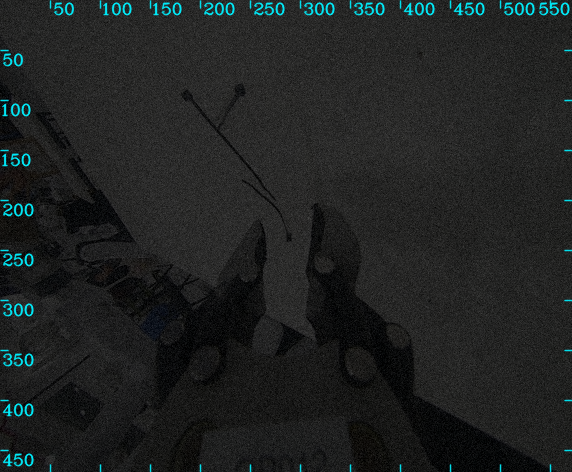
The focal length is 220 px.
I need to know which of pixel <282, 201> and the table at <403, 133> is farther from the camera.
pixel <282, 201>

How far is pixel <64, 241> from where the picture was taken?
121.2 centimeters

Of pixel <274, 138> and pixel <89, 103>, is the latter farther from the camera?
yes

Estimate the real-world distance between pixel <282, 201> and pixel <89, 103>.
39.7 centimeters

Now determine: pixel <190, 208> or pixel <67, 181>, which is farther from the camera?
pixel <67, 181>

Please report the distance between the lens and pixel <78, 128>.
42.3 centimeters

